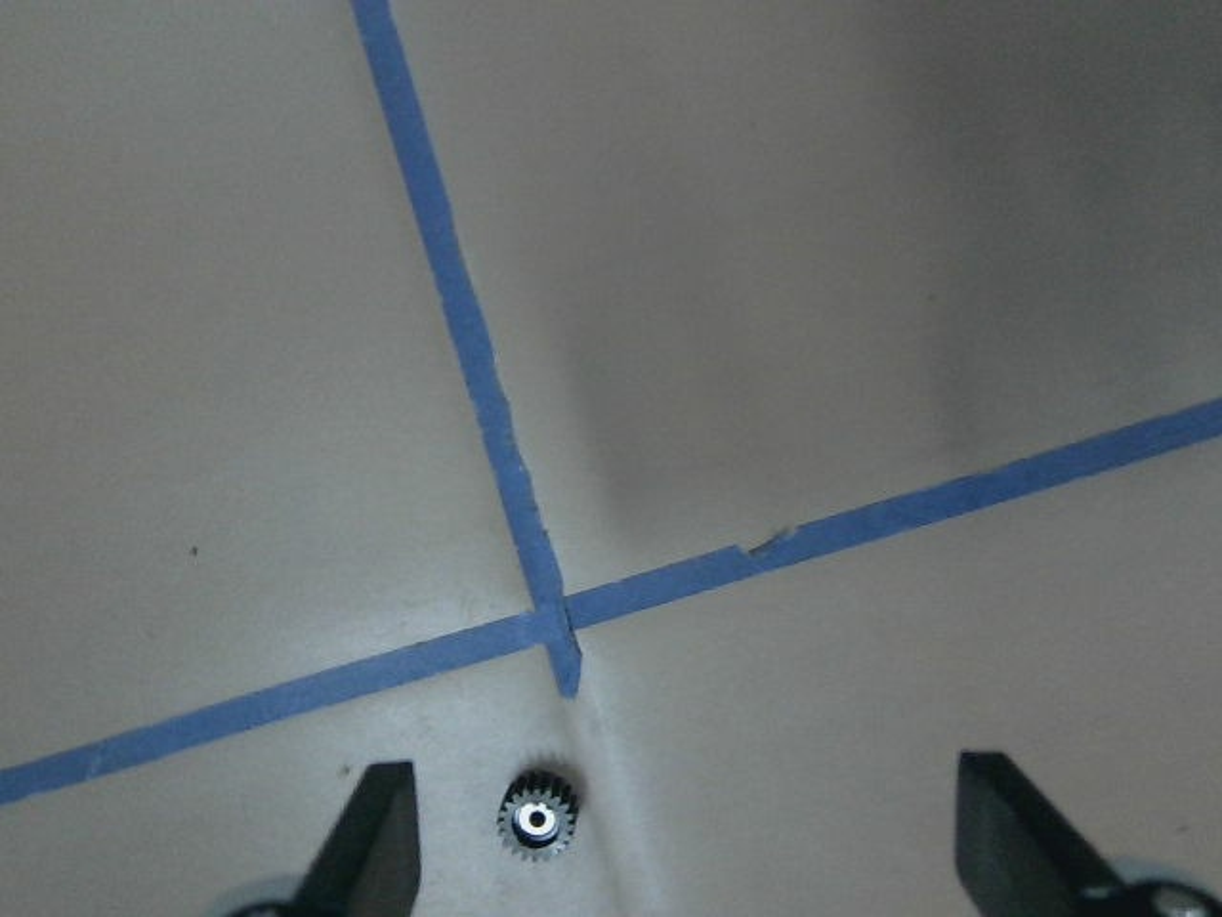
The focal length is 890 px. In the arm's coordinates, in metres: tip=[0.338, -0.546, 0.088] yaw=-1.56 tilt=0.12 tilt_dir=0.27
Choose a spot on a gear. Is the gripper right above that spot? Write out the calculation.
Gear: at (537, 820)
Going straight down, the gripper lands at: (668, 663)
Error right in the image ≈ -0.038 m
Error up in the image ≈ -0.045 m
Image right, in the arm's axes = (cos(yaw), sin(yaw)) = (cos(-1.56), sin(-1.56)) = (0.011, -1.000)
Image up, in the arm's axes = (-sin(yaw), cos(yaw)) = (1.000, 0.011)
Move = error right × image right + error up × image up = -0.038 × (0.011, -1.000) + (-0.045) × (1.000, 0.011) = (-0.045, 0.038) m
Target = tip + move = (0.338, -0.546) + (-0.045, 0.038) = (0.293, -0.508) m
Distance to move = √((-0.045)² + 0.038²) = 0.059 m
Lined up (within 0.02 m)? 0.059 ≥ 0.02, so no
